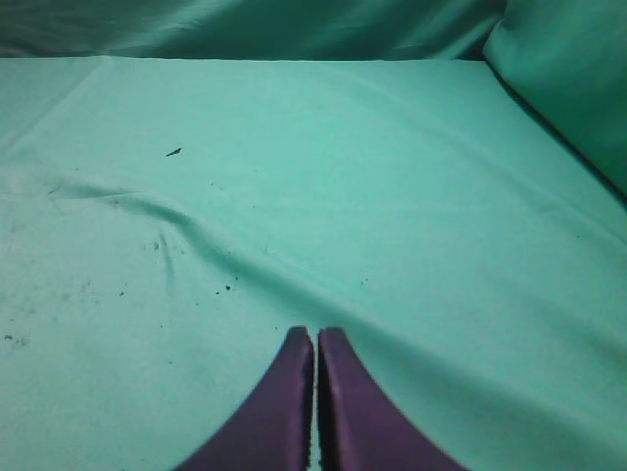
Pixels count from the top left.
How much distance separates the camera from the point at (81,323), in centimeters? Depth: 30.2 cm.
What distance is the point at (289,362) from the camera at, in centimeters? 9.5 cm, roughly.
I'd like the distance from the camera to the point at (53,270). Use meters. It's 0.336 m away.
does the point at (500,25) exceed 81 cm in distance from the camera No.
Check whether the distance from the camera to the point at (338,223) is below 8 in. No.
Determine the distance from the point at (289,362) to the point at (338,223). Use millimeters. About 284 mm, straight-line.
